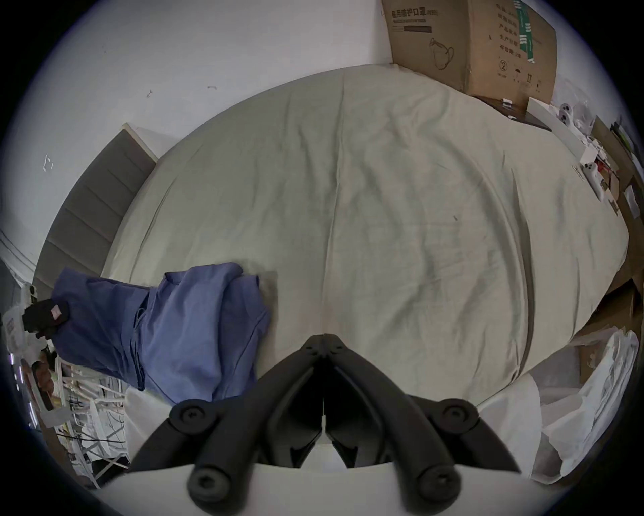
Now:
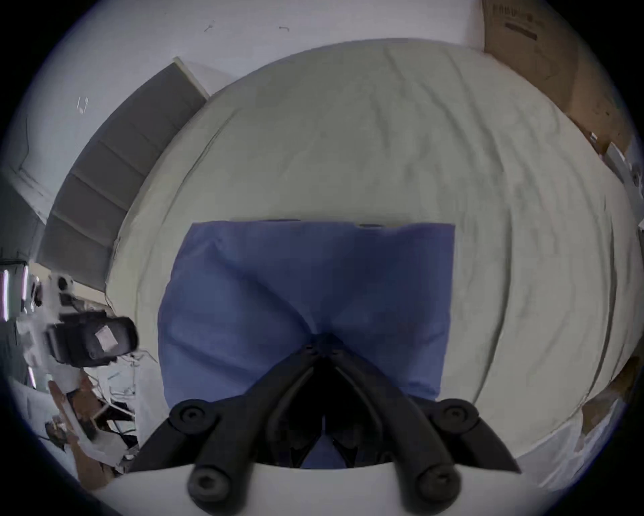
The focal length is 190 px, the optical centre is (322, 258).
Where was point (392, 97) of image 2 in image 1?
[270, 153]
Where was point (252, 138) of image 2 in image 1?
[181, 208]
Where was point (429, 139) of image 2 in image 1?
[283, 185]
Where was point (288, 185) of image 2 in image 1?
[198, 244]
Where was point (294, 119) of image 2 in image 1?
[206, 189]
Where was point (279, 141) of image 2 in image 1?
[196, 210]
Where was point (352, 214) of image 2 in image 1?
[227, 256]
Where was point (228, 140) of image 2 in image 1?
[167, 210]
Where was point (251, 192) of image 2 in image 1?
[180, 252]
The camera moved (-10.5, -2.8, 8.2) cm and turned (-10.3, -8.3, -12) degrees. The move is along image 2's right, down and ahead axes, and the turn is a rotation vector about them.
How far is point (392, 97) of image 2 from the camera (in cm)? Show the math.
Match in image 1: (270, 153)
Lens distortion: too large to triangulate
Depth by eye ≈ 19.6 cm
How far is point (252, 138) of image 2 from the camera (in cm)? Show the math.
Match in image 1: (181, 208)
Lens distortion: too large to triangulate
Depth by eye ≈ 25.4 cm
